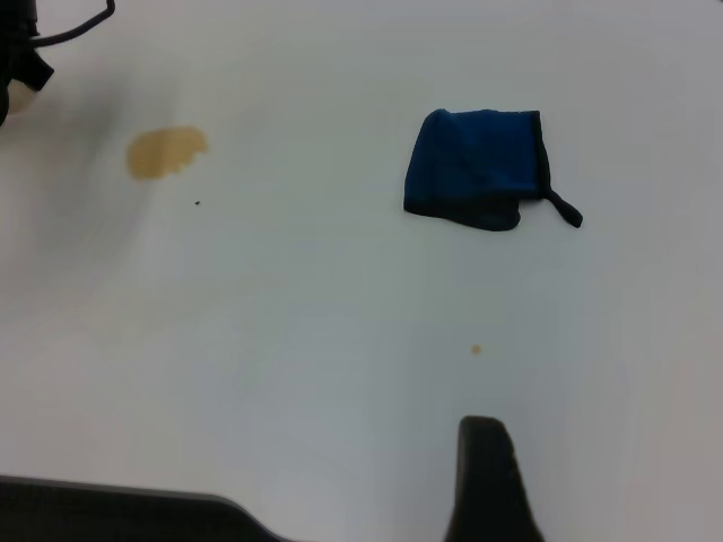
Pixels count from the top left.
nearer of the surface at 661,107 and the surface at 591,508 ... the surface at 591,508
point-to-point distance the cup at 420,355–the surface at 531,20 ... not found
the rag at 475,167 / the surface at 164,295 distance ... 28.3 centimeters
